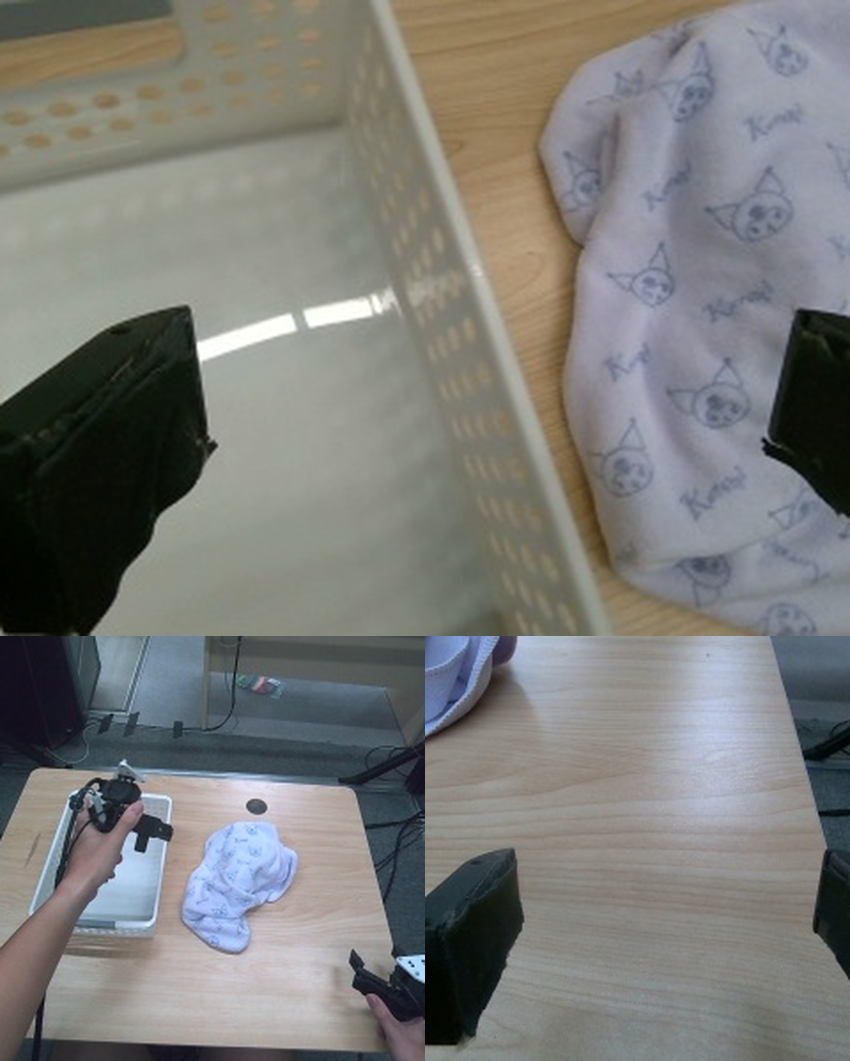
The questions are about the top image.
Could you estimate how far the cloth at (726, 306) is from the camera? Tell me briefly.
The cloth at (726, 306) is at a depth of 22.7 cm.

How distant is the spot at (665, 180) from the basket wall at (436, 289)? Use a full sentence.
The actual distance between the basket wall at (436, 289) and the spot at (665, 180) is close to 11.7 cm.

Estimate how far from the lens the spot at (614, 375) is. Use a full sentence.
In this image, the depth of the spot at (614, 375) is roughly 23.6 cm.

